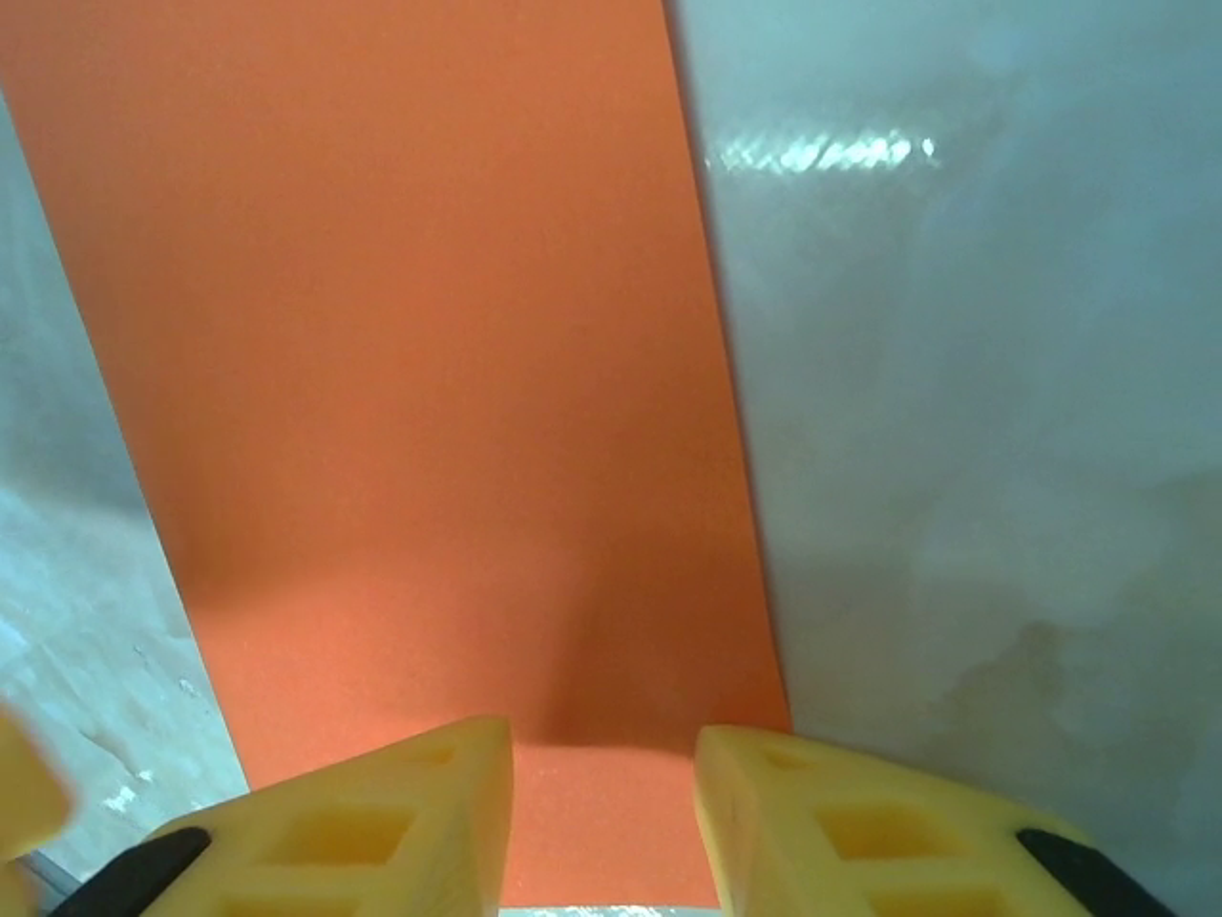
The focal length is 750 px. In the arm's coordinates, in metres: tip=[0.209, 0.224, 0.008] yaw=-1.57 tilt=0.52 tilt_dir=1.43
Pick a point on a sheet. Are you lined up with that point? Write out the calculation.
Sheet: at (422, 344)
Spot straight below the gripper: (616, 750)
Error right in the picture ≈ -0.023 m
Error up in the picture ≈ 0.049 m
Picture right, in the arm's axes = (cos(yaw), sin(yaw)) = (cos(-1.57), sin(-1.57)) = (0.001, -1.000)
Picture up, in the arm's axes = (-sin(yaw), cos(yaw)) = (1.000, 0.001)
Move = error right × picture right + error up × picture up = -0.023 × (0.001, -1.000) + 0.049 × (1.000, 0.001) = (0.049, 0.023) m
Goal = tip + move = (0.209, 0.224) + (0.049, 0.023) = (0.258, 0.247) m
Distance to move = √(0.049² + 0.023²) = 0.054 m
Lined up (within 0.02 m)? 0.054 ≥ 0.02, so no
